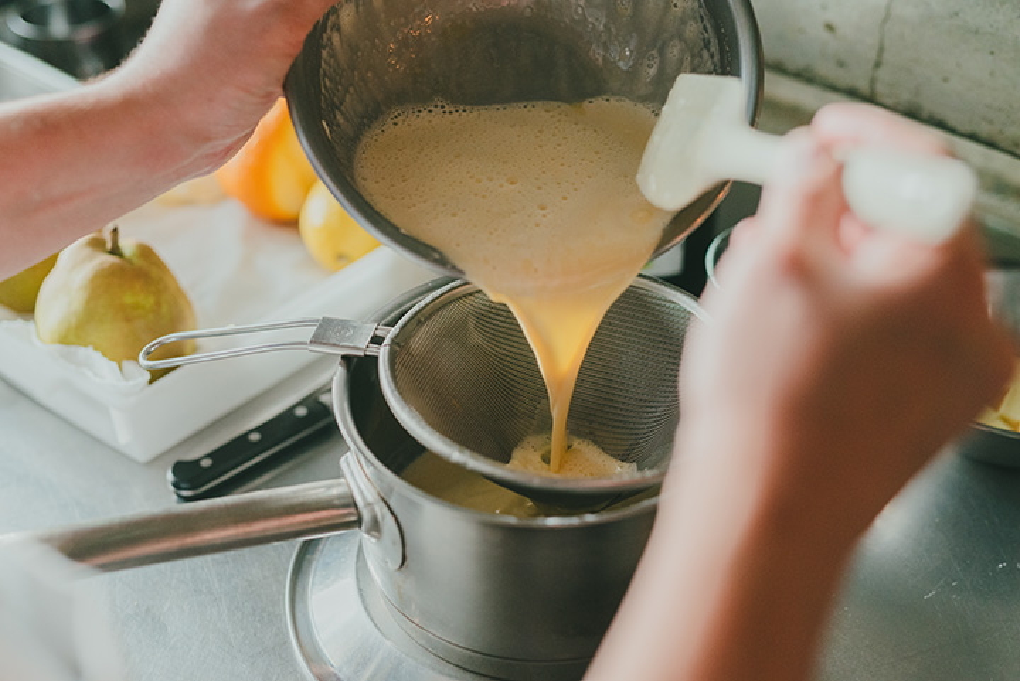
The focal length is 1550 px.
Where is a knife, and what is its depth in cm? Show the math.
Position in the image: (254, 450)
Edge pixels: (174, 493), (332, 408)
Size in the image = √((332 - 174)² + (493 - 408)²) = 179 px
True size ≈ 9.1 cm
Distance from the camera = focal length × true size / size in the image = 1550 × 9.1 / 179 = 78.8 cm
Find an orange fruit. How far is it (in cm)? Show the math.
Position in the image: (269, 169)
Edge pixels: (265, 218), (281, 98)
Size in the image = √((281 - 265)² + (218 - 98)²) = 121 px
True size ≈ 7.3 cm
Distance from the camera = focal length × true size / size in the image = 1550 × 7.3 / 121 = 93.5 cm
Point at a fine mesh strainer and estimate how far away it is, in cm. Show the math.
Position in the image: (505, 384)
Edge pixels: (148, 346), (679, 401)
Size in the image = √((679 - 148)² + (401 - 346)²) = 534 px
True size ≈ 26.5 cm
Distance from the camera = focal length × true size / size in the image = 1550 × 26.5 / 534 = 76.9 cm
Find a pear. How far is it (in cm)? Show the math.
Position in the image: (112, 299)
Edge pixels: (43, 283), (194, 319)
Size in the image = √((194 - 43)² + (319 - 283)²) = 155 px
True size ≈ 8.1 cm
Distance from the camera = focal length × true size / size in the image = 1550 × 8.1 / 155 = 81.0 cm
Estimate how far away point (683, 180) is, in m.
0.635
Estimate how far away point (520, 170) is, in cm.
67.9
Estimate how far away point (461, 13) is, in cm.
67.5
